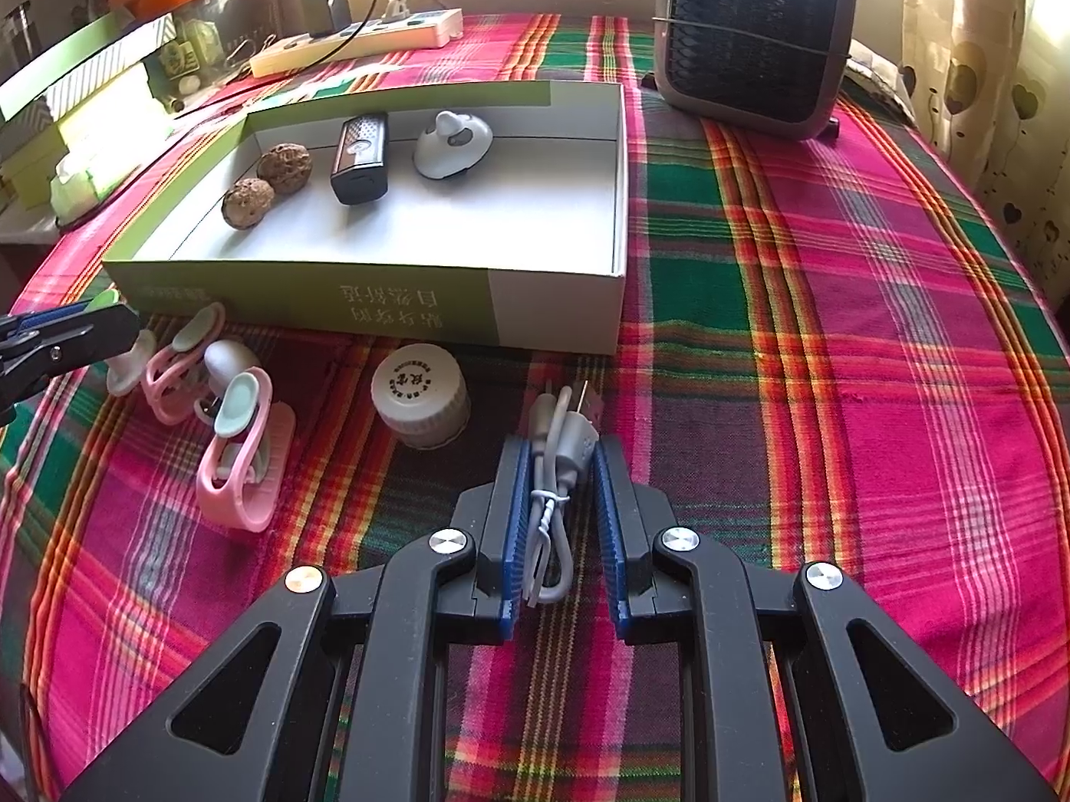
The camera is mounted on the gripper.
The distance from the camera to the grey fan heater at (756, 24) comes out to 204 mm.
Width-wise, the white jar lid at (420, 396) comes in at 26 mm.
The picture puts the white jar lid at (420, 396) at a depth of 125 mm.
